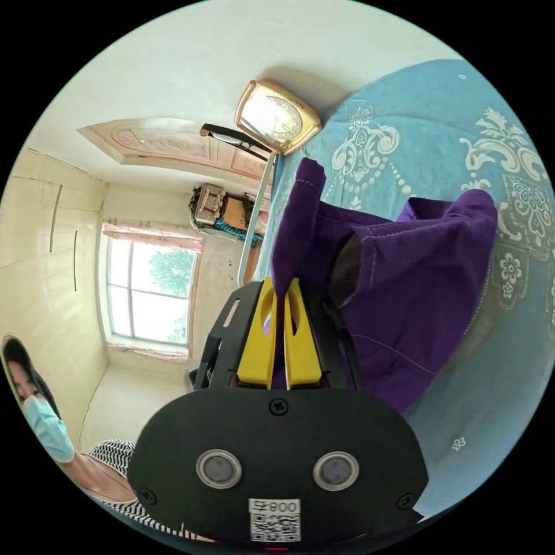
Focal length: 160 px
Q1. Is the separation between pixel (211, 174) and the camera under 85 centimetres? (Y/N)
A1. N

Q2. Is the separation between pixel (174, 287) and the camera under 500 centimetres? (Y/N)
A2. Y

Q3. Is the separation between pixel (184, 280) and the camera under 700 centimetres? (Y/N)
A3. Y

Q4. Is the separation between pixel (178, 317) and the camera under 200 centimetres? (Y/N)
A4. N

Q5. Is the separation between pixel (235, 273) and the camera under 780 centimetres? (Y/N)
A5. Y

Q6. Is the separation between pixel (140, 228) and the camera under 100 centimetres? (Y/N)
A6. N

